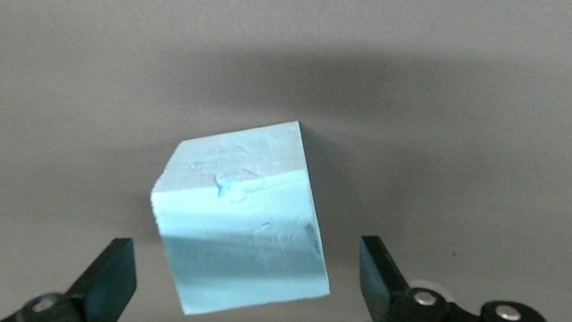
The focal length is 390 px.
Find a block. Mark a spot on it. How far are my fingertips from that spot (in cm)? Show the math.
Where the fingertips would meet: at (248, 262), depth ≈ 16.4 cm
Block: at (233, 203), depth ≈ 13.7 cm
Ahead = object depth - fingertip depth = 13.7 - 16.4 = -2.7 cm
Right of the fingertips ≈ -0.4 cm
Down from the fingertips ≈ -3.1 cm
Straight-line distance = sqrt(ahead^2 + right^2 + down^2) = sqrt((-2.7)^2 + (-0.4)^2 + (-3.1)^2) = 4.1 cm
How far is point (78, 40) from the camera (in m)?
0.184
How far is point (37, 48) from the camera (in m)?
0.186
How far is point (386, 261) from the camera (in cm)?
12.8
